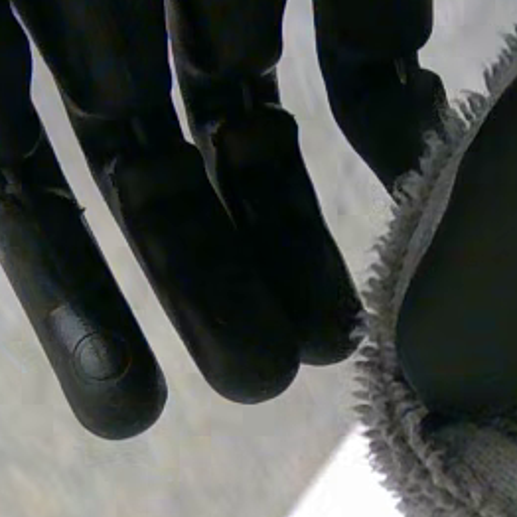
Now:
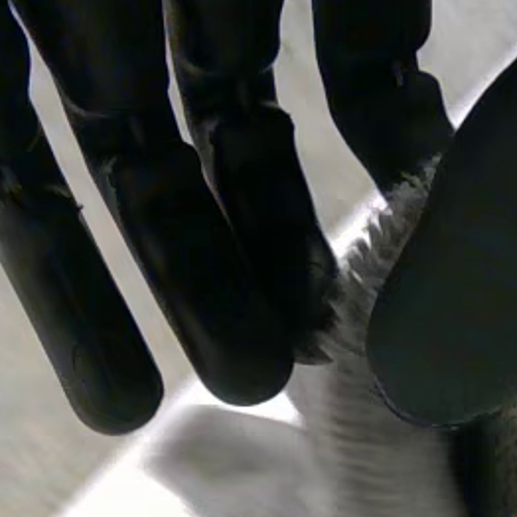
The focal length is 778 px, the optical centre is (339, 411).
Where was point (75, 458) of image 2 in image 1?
out of view
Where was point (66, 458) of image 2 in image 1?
out of view
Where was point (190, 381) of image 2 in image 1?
out of view
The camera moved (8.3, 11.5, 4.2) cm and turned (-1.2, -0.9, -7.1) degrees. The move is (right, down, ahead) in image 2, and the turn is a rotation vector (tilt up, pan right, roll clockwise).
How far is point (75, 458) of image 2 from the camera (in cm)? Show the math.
In image 1: out of view, so can't triangulate
Estimated depth ≈ 69.3 cm
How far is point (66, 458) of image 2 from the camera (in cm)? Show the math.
In image 1: out of view, so can't triangulate
Estimated depth ≈ 68.9 cm
